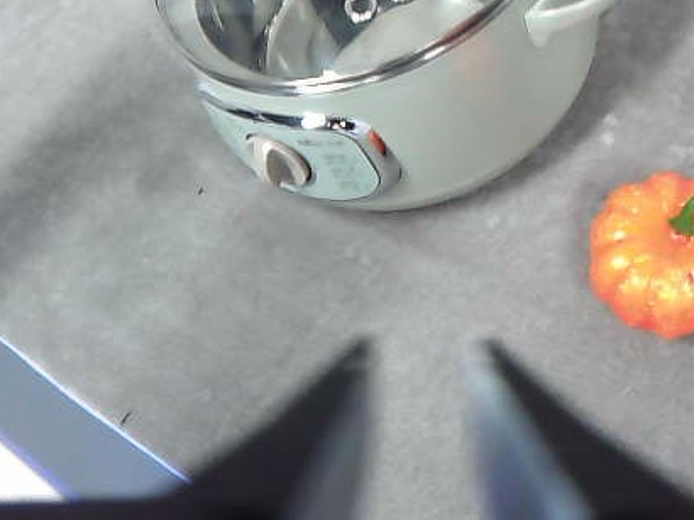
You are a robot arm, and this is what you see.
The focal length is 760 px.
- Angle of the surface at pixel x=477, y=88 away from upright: 2°
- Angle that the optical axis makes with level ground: 56°
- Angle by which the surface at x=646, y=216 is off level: 3°
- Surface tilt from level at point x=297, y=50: 26°
